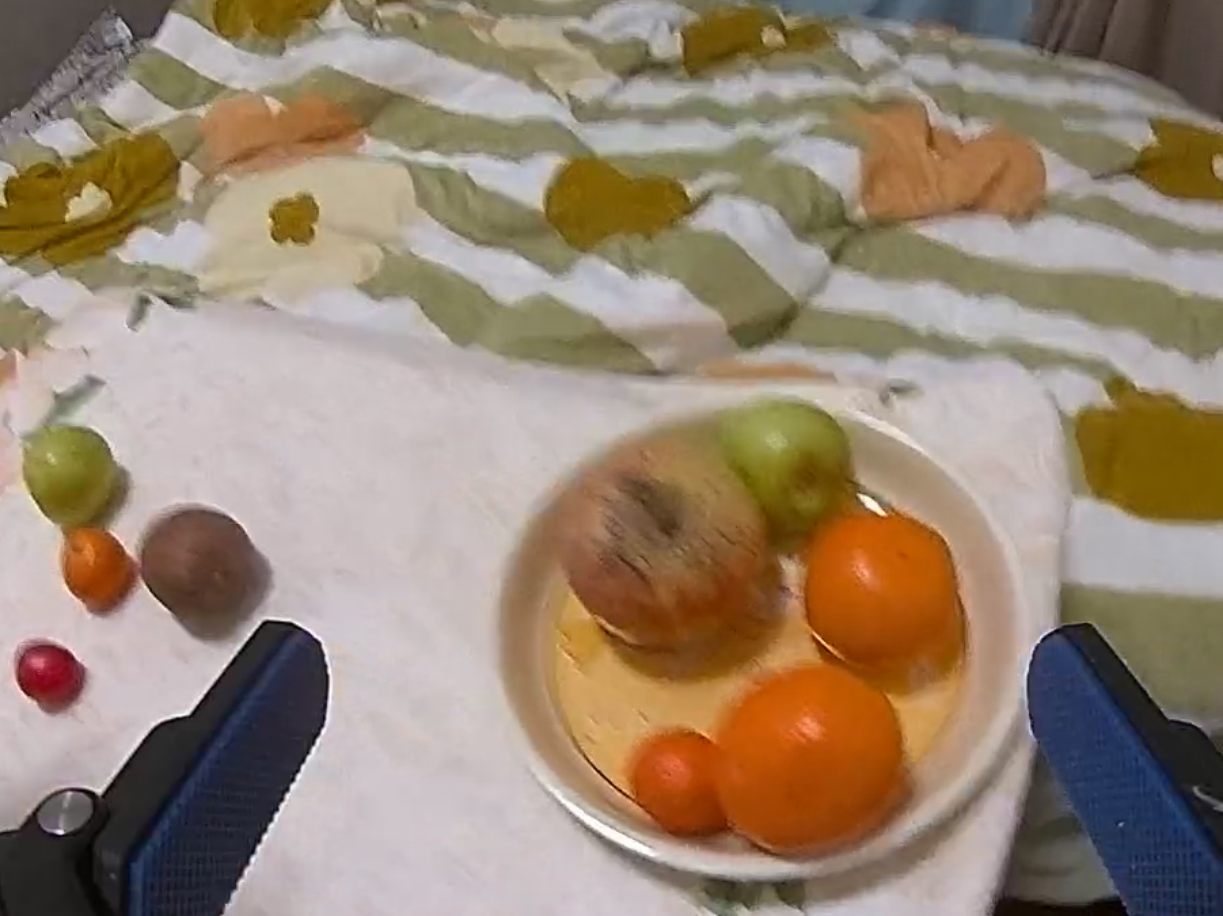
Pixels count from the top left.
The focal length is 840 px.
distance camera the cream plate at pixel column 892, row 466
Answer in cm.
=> ~34.0 centimetres
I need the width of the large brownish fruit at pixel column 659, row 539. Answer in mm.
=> ~70 millimetres
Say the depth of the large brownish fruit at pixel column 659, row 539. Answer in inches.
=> ~10.9 inches
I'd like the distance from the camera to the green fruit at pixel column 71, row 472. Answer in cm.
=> ~35.0 centimetres
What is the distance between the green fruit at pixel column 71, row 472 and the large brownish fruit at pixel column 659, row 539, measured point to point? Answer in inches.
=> ~12.4 inches
